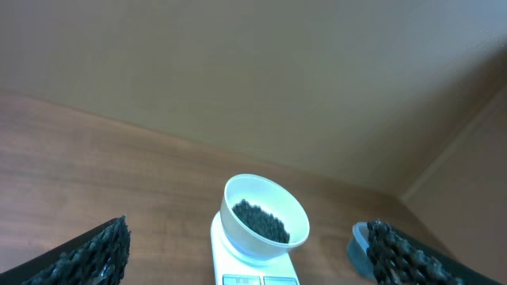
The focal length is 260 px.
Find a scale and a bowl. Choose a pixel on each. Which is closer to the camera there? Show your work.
Scale: at (240, 269), depth ≈ 41.2 cm
Bowl: at (250, 187), depth ≈ 51.6 cm
Comparison: 41.2 < 51.6
Closer to the camera: scale
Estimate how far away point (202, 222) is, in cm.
49.6
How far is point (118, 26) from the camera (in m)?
0.544
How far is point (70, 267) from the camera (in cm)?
6.7
